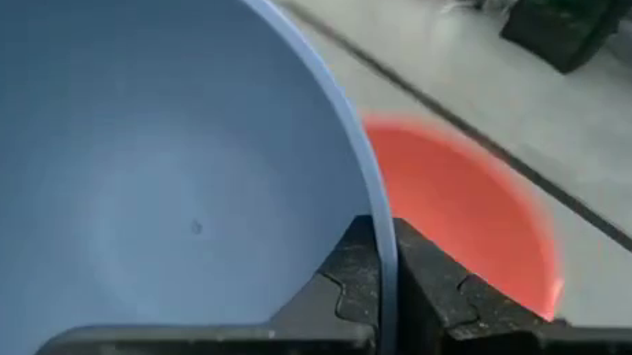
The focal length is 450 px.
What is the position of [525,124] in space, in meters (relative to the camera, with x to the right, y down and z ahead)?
(1.027, -0.261, 2.107)

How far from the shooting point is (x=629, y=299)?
5.351ft

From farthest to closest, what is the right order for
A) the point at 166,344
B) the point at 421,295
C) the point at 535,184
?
the point at 535,184 > the point at 421,295 > the point at 166,344

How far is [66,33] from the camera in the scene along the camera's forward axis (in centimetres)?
12.5

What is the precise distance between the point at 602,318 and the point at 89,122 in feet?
6.09

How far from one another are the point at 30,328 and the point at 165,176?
6.6cm

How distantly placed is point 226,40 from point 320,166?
0.140ft

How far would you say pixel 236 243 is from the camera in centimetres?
14.8

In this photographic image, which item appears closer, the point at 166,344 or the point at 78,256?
the point at 166,344

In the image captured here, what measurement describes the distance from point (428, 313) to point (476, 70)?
2.42 m

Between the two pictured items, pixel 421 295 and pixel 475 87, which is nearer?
pixel 421 295

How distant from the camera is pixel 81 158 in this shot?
0.493 feet

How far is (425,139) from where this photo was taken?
28.2 centimetres

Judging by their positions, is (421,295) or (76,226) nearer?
(421,295)

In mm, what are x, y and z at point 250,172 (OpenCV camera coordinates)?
(-21, -2, 143)

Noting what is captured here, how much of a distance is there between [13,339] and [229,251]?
2.96 inches

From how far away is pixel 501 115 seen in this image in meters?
2.09

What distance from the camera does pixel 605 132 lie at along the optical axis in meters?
2.23

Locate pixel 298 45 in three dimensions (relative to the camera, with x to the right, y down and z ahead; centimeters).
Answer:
(-0.3, -2.6, 8.8)

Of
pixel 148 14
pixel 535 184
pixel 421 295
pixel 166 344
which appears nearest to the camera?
pixel 166 344

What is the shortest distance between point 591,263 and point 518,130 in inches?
27.01

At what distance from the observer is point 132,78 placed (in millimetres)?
137

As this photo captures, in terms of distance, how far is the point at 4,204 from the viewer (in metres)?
0.15
